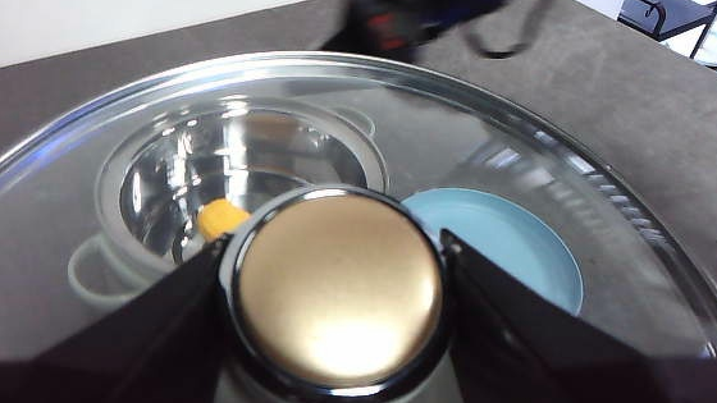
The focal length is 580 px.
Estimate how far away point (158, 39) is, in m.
0.910
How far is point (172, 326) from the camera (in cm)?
8.9
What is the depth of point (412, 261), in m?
0.104
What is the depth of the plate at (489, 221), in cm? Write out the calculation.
Physical span ≈ 18.5 cm
Edge pixels: (419, 192), (581, 279)
Apparent span = √((581 − 419)² + (279 − 192)²) = 184 px
Depth = focal length × physical span ÷ apparent span = 580 × 18.5 ÷ 184 = 58.3 cm
